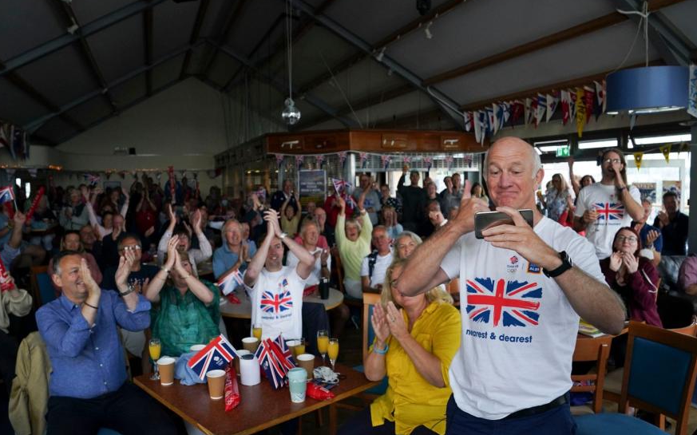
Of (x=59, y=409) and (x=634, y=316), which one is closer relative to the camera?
(x=59, y=409)

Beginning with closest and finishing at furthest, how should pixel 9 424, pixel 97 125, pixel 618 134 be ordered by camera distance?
pixel 9 424 → pixel 618 134 → pixel 97 125

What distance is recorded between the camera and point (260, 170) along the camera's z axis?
1323 centimetres

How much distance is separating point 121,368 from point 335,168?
29.1 ft

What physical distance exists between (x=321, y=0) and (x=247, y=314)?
8.30 meters

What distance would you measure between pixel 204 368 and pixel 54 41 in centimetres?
716

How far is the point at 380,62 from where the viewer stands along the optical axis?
1081cm

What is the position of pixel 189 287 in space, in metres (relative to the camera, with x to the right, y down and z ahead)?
(-0.95, 0.42, 2.96)

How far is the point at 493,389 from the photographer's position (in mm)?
1401

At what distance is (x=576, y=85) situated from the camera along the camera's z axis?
8.12m

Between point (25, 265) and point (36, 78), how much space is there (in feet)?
14.5

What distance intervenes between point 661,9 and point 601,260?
3668 mm

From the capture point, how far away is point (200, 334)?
2961 mm

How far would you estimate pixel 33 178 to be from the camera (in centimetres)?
1390

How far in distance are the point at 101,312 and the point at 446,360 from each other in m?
1.86

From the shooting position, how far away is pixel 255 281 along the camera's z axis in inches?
130

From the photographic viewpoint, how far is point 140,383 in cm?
245

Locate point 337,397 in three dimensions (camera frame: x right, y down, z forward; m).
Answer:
(-0.05, 0.82, 2.25)

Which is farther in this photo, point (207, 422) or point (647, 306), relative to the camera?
point (647, 306)

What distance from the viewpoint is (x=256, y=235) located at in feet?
21.4

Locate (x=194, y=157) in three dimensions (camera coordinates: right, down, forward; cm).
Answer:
(-595, -231, 1908)

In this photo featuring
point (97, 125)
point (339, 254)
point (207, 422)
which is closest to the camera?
point (207, 422)

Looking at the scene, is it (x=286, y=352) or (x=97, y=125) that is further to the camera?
(x=97, y=125)
